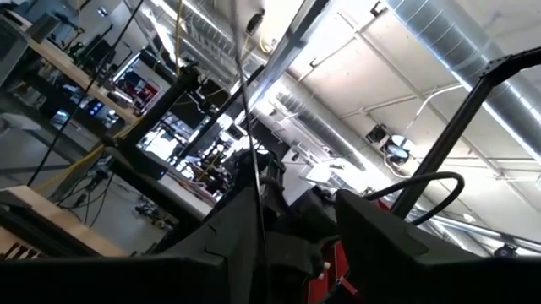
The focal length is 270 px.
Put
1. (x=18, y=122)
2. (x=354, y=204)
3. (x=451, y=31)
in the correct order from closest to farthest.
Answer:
(x=354, y=204)
(x=18, y=122)
(x=451, y=31)

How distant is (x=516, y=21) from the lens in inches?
69.61

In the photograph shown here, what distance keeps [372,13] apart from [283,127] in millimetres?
2641

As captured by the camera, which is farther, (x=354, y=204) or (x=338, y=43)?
(x=338, y=43)

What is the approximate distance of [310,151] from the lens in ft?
15.634

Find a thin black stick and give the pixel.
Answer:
(256,173)

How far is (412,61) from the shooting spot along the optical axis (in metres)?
2.598

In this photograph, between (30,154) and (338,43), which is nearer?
(30,154)

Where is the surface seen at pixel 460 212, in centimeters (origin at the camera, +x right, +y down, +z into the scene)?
(273.2, 84.3, 395.0)

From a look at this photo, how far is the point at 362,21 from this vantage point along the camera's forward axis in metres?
2.593

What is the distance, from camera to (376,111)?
11.854ft

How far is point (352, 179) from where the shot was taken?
4.434m

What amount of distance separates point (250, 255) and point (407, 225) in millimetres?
46

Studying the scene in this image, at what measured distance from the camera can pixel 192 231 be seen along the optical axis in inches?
36.84

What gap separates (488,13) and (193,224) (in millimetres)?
2281

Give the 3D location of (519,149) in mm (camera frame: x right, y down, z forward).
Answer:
(2354, -53, 2583)

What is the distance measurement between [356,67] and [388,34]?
2.211ft

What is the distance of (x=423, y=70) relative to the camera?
2.587 m
